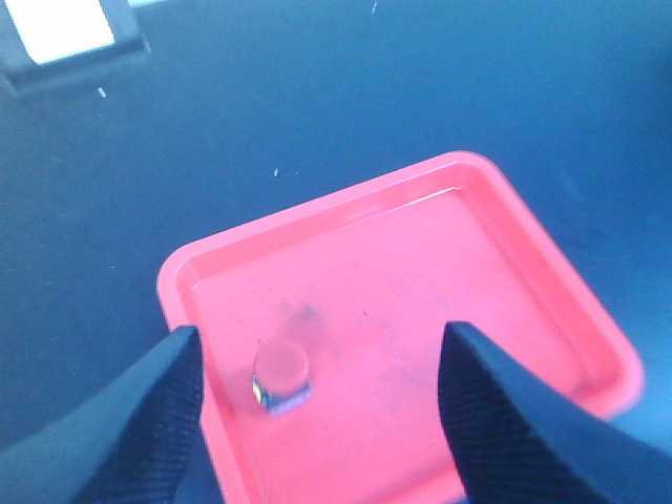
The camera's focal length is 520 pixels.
Distance between pixel (394, 471) and the upright red switch at pixel (281, 375) please
Tell me briefly. Estimated: 0.122 m.
What depth would a depth sensor at the camera report for the upright red switch at pixel (281, 375)? Answer in a sentence. I'd say 0.349 m.
How far away does pixel (508, 143) sit from the point where this was shot? Tell me briefly. Maybe 0.567 m.
How far is pixel (519, 174) from me, looking through this camera? Tell me briefly. About 0.545 m.
